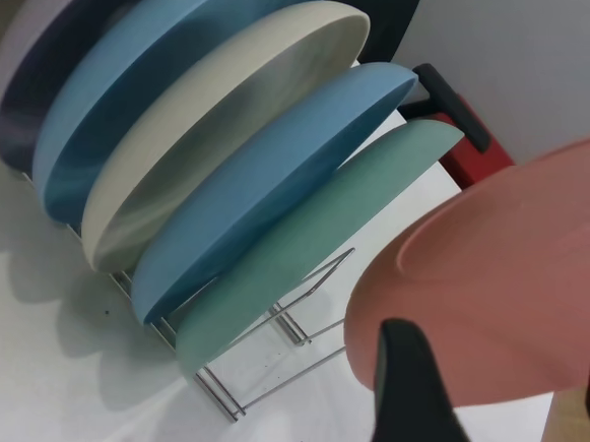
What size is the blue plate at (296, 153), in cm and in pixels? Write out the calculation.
True size ≈ 17.8 cm
Edges: (132, 299), (394, 65)
Size in the image = √((394 − 132)² + (299 − 65)²) = 351 px
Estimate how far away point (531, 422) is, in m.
0.624
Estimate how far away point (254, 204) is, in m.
0.262
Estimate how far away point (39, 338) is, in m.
0.346
